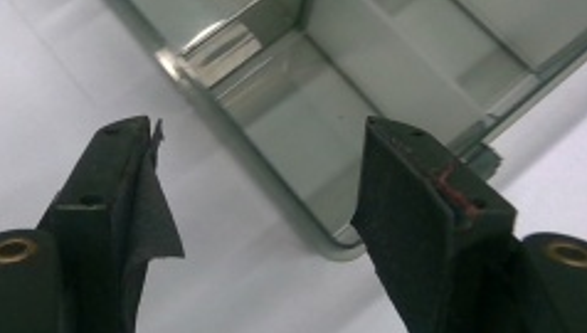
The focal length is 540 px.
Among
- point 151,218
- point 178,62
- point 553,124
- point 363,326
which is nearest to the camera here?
point 151,218

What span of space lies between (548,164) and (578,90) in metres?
0.03

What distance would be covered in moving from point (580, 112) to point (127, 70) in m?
0.15

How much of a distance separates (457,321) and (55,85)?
0.481 feet

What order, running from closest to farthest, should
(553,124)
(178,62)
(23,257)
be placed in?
(23,257), (178,62), (553,124)

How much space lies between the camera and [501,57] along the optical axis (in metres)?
0.19

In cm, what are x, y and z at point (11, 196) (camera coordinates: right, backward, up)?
(-9.0, -16.0, -1.0)

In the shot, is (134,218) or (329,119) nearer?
(134,218)

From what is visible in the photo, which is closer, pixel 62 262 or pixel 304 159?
pixel 62 262

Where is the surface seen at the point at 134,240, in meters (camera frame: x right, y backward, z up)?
(-0.026, -0.083, -0.012)

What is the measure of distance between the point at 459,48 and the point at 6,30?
0.513ft

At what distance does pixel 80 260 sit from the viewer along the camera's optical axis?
73mm

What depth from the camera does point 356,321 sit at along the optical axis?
0.544 ft

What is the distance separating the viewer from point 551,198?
0.598ft

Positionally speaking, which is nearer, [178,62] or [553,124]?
[178,62]

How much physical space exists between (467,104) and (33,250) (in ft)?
0.36

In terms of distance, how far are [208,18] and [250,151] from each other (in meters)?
0.07

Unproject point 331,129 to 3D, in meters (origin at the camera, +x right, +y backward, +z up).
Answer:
(0.011, -0.177, 0.012)

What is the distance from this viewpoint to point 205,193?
0.553 feet

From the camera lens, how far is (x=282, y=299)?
0.16m

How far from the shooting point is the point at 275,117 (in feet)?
0.58

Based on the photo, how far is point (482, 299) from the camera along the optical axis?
76mm

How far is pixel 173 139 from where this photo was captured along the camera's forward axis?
171 millimetres
